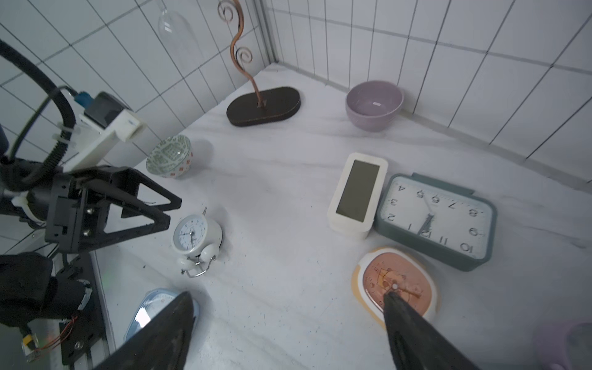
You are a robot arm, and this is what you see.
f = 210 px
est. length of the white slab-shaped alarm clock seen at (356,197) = 0.145 m.
